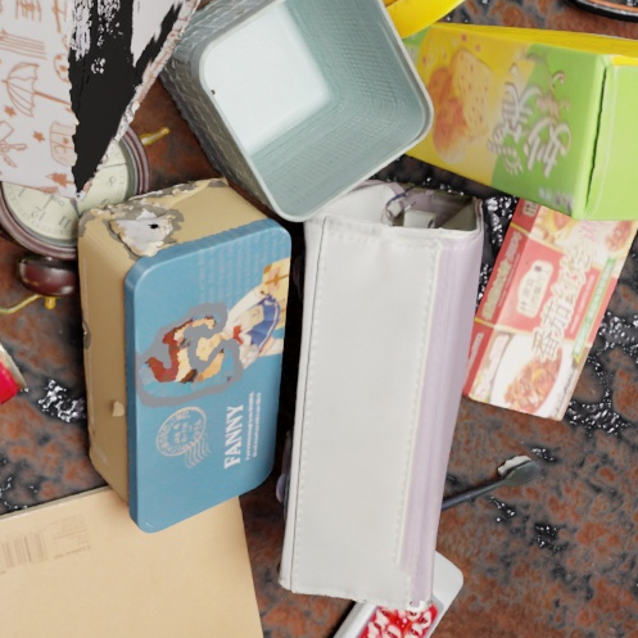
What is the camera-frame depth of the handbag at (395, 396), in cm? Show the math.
Edges: (401, 184), (346, 599)
Physical size across the view ≈ 22.3 cm
Size in pixels = √((401 − 346)² + (599 − 184)²) = 419 px
Focal length ≈ 1180 px
Distance from the camera = focal length × physical size ÷ size in pixels = 1180 × 22.3 ÷ 419 = 62.8 cm
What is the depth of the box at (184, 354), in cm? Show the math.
Edges: (178, 184), (178, 523)
Physical size across the view ≈ 16.9 cm
Size in pixels = 523 − 184 = 339 px
Distance from the camera = focal length × physical size ÷ size in pixels = 1180 × 16.9 ÷ 339 = 58.8 cm
